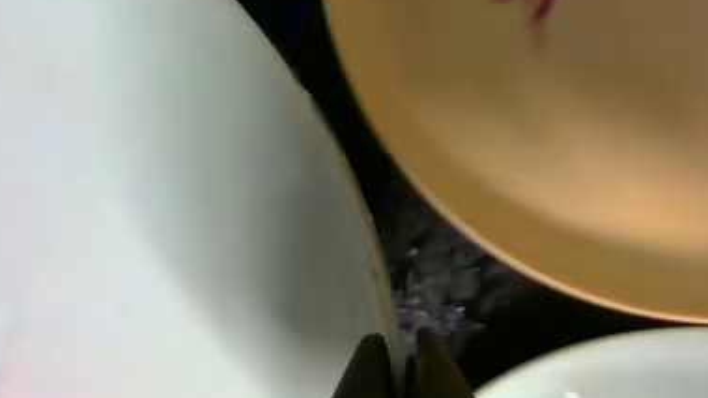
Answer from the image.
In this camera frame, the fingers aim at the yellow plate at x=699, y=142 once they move up.
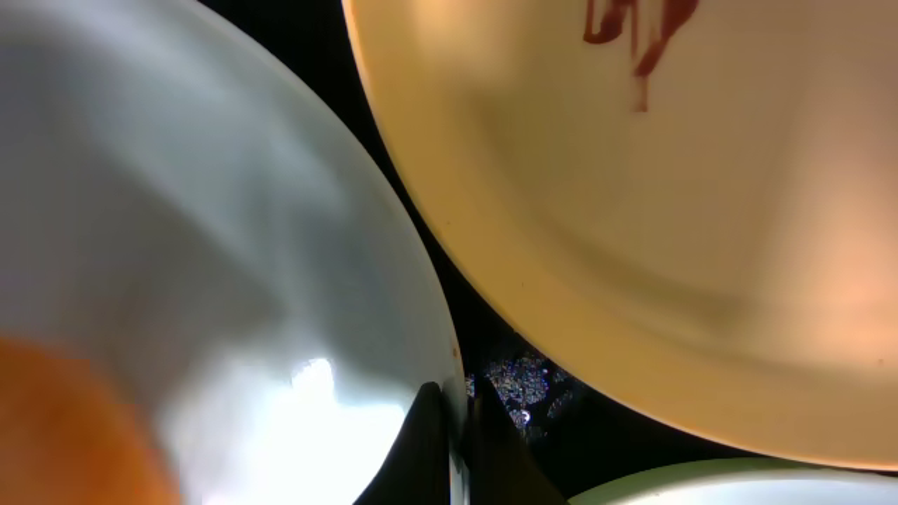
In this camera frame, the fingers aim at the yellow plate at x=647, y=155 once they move up.
